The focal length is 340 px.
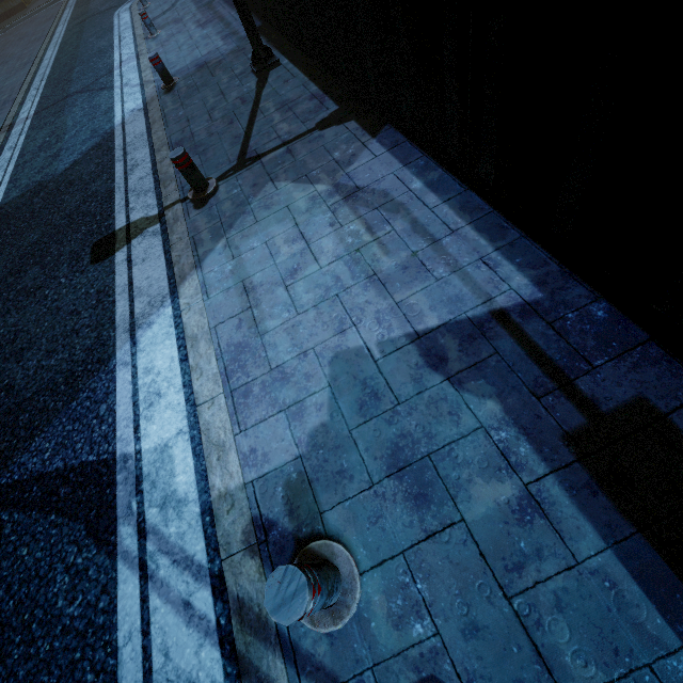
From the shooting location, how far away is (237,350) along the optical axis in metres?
3.27

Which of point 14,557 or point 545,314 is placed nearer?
point 545,314

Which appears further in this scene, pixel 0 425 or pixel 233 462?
pixel 0 425

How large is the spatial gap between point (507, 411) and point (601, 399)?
56cm

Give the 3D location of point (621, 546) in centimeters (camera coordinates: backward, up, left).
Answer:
(-181, -109, -149)

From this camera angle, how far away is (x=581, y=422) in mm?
2154

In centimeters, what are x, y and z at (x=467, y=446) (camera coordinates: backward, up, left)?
(-227, -70, -84)

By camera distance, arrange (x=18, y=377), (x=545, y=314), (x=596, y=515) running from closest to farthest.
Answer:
1. (x=596, y=515)
2. (x=545, y=314)
3. (x=18, y=377)

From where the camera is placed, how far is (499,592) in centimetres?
186

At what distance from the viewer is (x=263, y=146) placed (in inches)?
202

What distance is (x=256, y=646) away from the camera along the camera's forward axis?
2.04 m

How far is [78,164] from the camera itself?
696cm

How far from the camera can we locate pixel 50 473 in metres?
3.17

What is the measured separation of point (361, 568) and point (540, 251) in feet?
9.03

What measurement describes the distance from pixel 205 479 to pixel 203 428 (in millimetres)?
417

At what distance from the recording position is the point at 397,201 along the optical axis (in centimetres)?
367

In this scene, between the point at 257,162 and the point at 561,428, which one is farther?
the point at 257,162

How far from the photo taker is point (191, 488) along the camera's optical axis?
2.72m

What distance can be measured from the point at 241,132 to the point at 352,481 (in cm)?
567

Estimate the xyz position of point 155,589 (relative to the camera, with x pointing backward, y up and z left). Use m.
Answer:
(-2.39, -1.73, 1.30)

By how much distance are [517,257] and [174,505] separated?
343 cm

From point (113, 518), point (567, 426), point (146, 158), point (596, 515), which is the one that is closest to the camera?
point (596, 515)

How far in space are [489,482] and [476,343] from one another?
3.28 feet
